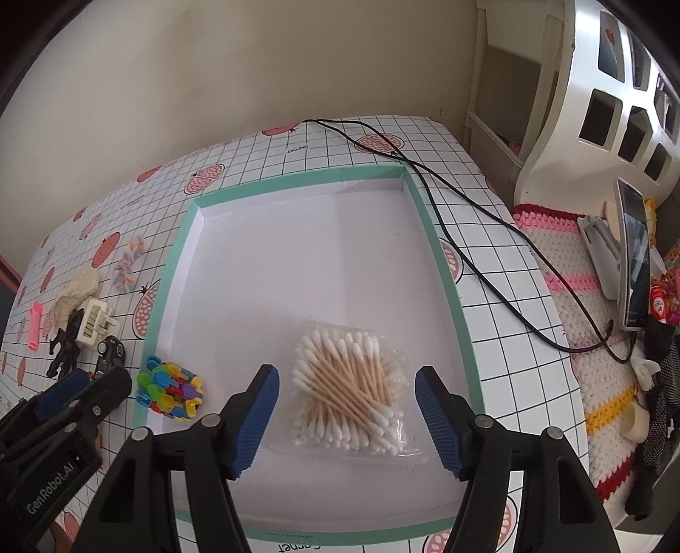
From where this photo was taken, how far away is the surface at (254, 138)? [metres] 0.359
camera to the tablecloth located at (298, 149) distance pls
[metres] 0.321
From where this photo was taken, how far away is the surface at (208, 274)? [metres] 0.218
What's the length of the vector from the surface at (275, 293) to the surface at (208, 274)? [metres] 0.076
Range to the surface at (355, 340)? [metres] 0.147
